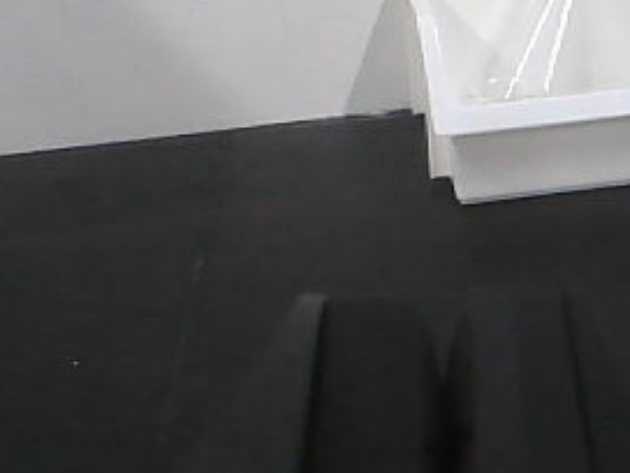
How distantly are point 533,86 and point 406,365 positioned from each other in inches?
28.63

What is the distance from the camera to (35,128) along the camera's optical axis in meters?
0.879

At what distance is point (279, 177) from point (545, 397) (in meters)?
0.676

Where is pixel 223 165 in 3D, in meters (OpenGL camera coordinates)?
(-0.063, 0.049, -0.801)

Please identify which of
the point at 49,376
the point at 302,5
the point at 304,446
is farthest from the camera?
the point at 302,5

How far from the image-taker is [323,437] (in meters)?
0.096

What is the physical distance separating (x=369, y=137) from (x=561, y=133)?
19.0 cm

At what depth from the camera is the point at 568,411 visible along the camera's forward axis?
0.311ft

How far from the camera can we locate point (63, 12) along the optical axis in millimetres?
845

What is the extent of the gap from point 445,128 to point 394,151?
146 mm

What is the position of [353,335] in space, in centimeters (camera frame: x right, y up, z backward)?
(0.4, -0.9, -11.0)

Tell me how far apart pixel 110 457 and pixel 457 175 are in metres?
0.274

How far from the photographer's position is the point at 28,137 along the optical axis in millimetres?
882

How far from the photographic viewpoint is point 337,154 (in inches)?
31.24

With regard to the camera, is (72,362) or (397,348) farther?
(72,362)

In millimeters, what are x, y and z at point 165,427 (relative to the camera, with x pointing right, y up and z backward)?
(-61, -79, -508)

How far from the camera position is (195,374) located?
54.8 cm

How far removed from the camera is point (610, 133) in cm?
66.1

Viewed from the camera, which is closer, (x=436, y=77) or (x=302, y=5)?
(x=436, y=77)

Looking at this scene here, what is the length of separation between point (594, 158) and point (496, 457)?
1.979ft

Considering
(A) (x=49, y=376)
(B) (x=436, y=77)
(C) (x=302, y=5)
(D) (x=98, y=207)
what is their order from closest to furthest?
(A) (x=49, y=376), (B) (x=436, y=77), (D) (x=98, y=207), (C) (x=302, y=5)

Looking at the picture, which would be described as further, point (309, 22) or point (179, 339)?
point (309, 22)

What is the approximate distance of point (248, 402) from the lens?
0.101 meters
